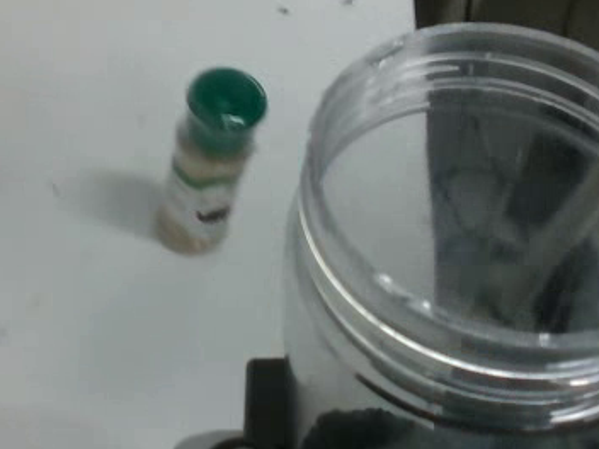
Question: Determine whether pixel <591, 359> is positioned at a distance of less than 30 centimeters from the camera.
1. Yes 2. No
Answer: 1. Yes

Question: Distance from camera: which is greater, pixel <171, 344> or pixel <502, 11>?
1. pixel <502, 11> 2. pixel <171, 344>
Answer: 1. pixel <502, 11>

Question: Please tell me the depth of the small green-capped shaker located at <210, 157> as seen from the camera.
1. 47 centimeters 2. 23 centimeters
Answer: 1. 47 centimeters

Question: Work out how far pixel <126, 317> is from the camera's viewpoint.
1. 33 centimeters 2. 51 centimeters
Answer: 2. 51 centimeters

